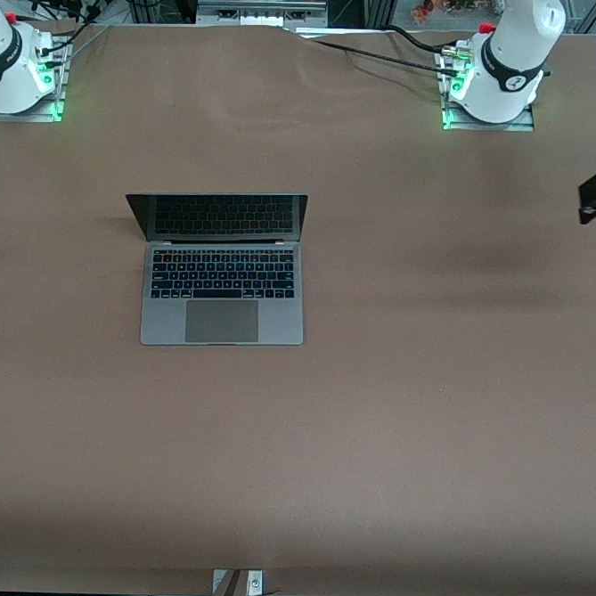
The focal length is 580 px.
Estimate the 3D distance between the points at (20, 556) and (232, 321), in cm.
54.4
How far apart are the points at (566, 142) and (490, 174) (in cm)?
18.7
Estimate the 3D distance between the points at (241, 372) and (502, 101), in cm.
77.6
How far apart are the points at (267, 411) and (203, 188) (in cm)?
47.8
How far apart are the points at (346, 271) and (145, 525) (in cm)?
59.8
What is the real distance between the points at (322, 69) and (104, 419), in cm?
86.7
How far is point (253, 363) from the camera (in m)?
1.08
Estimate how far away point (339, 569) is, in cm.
96.7
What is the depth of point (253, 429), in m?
1.04
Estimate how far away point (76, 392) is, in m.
1.06
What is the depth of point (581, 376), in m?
1.07
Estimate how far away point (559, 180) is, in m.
1.20
